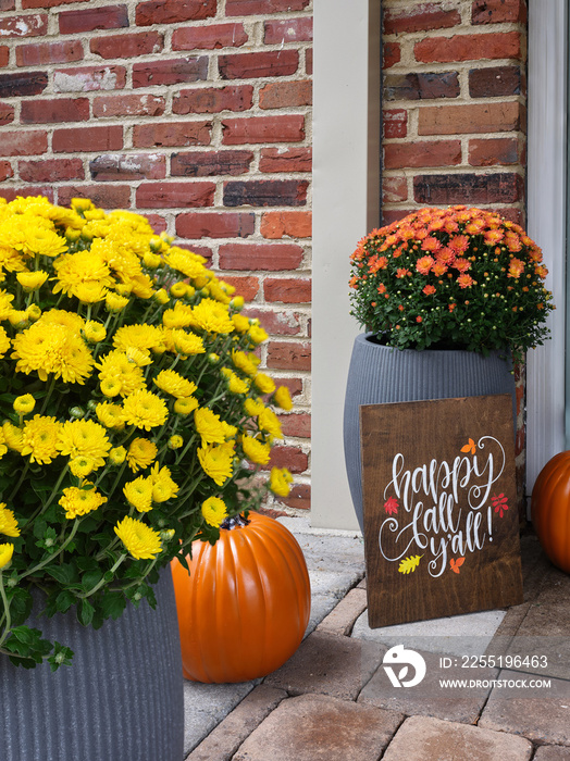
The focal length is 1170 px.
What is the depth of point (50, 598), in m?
1.28
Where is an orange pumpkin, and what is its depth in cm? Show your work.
Pixel: (242, 602)
Opposite edges: (213, 681), (272, 520)
Span in the image = √((272 − 213)² + (681 − 520)²) = 171 px
True span ≈ 27.2 cm
Depth = focal length × true span ÷ span in the image = 1170 × 27.2 ÷ 171 = 186.1 cm
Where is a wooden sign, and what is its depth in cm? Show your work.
Pixel: (438, 508)
Opposite edges: (436, 616), (441, 399)
Span in the image = √((441 − 436)² + (616 − 399)²) = 217 px
True span ≈ 38.9 cm
Depth = focal length × true span ÷ span in the image = 1170 × 38.9 ÷ 217 = 209.7 cm
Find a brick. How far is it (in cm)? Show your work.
Pixel: (468, 188)
Opposite edges: (413, 189), (522, 187)
Span in the image = √((522 − 413)² + (189 − 187)²) = 109 px
True span ≈ 22.5 cm
Depth = focal length × true span ÷ span in the image = 1170 × 22.5 ÷ 109 = 241.5 cm
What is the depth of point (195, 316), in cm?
137.4
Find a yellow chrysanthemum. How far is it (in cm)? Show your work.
Pixel: (138, 538)
Opposite edges: (119, 522), (157, 554)
Span in the image = √((157 − 119)² + (554 − 522)²) = 50 px
True span ≈ 5.4 cm
Depth = focal length × true span ÷ span in the image = 1170 × 5.4 ÷ 50 = 126.4 cm
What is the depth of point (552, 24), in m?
2.41
